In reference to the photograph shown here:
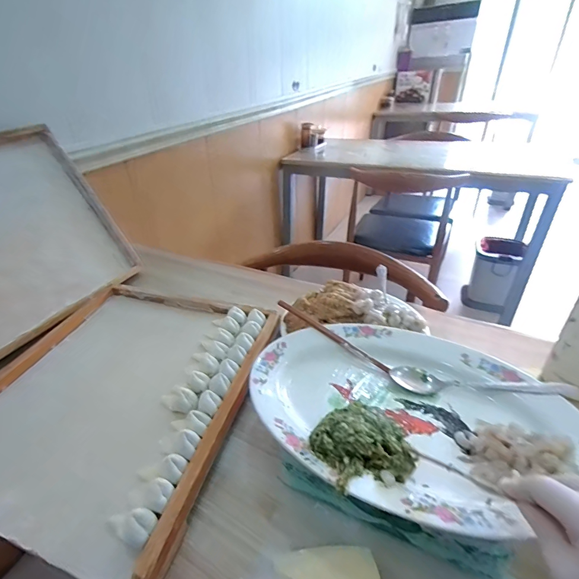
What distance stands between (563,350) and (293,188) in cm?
167.8

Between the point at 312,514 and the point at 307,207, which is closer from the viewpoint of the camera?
the point at 312,514

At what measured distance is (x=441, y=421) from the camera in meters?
0.420

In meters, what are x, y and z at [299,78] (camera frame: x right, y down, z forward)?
(0.046, -1.161, 1.943)

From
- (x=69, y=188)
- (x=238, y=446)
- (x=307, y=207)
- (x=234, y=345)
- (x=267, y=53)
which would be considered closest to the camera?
(x=238, y=446)

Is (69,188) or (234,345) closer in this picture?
(234,345)

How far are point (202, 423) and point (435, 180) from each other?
1523mm

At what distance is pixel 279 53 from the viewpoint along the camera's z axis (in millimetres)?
1704

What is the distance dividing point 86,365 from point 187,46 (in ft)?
3.954

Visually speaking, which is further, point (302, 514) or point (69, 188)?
point (69, 188)

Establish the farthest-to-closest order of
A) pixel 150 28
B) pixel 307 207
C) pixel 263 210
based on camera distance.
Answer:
1. pixel 307 207
2. pixel 263 210
3. pixel 150 28

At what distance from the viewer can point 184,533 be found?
0.389 m

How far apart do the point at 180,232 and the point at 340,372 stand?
4.000 ft

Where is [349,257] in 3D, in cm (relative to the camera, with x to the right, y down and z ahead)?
(14.2, -7.9, 89.5)

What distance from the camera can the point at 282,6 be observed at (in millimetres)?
1619

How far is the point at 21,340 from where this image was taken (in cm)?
62.9

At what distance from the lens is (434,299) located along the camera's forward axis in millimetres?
787

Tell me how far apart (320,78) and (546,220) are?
4.895 feet

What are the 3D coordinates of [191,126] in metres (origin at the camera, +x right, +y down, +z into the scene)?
(-0.394, -0.645, 1.348)

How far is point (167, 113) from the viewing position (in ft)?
4.062

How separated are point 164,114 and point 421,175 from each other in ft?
3.628

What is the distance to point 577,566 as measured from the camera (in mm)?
234

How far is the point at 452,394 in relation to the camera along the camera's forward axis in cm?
44.7
